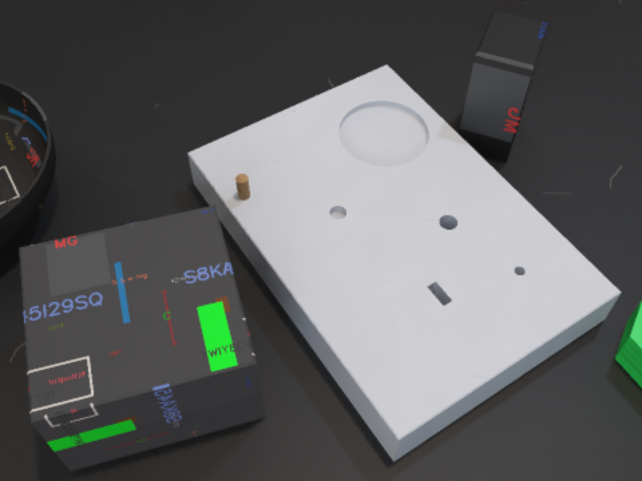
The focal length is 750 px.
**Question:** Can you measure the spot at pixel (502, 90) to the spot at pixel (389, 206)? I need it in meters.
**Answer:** 0.066

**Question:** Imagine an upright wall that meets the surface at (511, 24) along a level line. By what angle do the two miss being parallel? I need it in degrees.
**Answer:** 90

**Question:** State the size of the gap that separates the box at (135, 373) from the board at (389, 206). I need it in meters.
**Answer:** 0.010

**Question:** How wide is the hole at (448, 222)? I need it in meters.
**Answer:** 0.007

